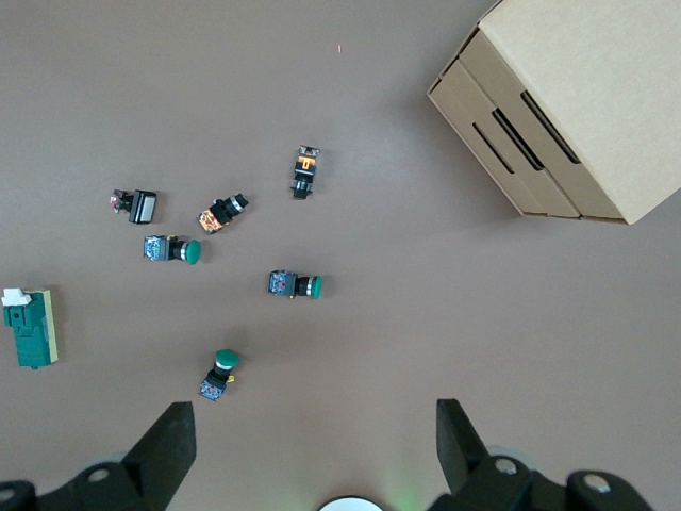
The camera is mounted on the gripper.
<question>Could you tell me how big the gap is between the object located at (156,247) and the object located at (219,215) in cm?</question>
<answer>2.0</answer>
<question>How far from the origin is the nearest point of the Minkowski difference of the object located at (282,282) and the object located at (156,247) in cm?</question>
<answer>11.3</answer>
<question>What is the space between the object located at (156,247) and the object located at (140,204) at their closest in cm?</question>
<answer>2.0</answer>
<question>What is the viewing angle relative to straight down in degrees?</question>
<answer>8</answer>
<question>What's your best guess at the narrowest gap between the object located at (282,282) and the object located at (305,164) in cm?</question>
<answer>11.1</answer>
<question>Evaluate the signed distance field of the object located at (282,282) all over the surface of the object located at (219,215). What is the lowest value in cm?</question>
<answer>10.0</answer>
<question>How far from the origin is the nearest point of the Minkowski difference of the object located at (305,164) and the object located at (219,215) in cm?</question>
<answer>6.9</answer>
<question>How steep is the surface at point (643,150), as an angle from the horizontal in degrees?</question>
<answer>1</answer>
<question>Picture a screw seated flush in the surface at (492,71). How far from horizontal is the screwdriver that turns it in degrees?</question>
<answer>1</answer>
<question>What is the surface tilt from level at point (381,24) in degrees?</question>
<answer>0</answer>
